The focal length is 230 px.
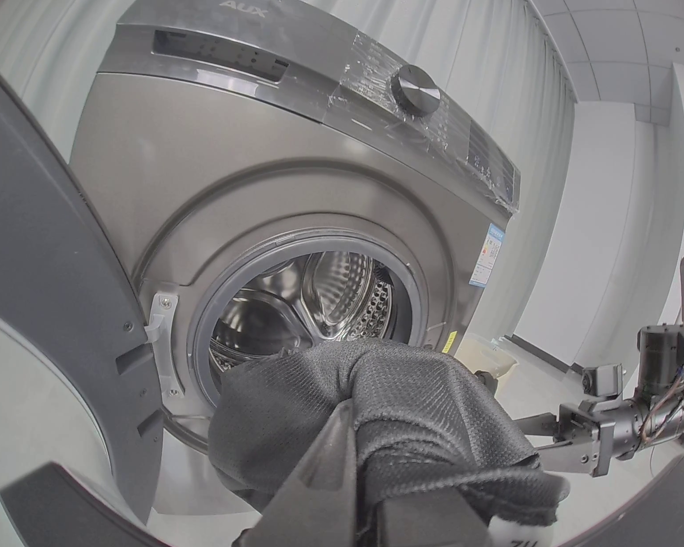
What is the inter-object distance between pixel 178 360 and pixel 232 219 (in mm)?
162

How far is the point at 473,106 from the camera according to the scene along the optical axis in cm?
88.1

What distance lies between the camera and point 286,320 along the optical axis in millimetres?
585

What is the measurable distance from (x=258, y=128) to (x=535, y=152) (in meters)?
1.991

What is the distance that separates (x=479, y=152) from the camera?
26.9 cm

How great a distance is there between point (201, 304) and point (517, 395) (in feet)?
5.355

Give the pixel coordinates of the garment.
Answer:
(396, 402)

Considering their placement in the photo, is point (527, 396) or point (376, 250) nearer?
point (376, 250)

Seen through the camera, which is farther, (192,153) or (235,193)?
(235,193)

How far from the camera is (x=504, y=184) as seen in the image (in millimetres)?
310

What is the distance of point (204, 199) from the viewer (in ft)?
0.581

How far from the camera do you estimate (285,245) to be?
218 millimetres

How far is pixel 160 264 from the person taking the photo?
0.587ft

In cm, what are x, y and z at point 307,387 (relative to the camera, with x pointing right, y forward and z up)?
(-1.6, 9.5, -5.1)

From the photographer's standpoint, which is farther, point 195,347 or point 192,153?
point 195,347

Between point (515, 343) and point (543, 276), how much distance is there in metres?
0.750

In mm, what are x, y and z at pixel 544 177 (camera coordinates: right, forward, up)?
(1644, 1381, 815)

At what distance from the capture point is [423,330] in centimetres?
35.5
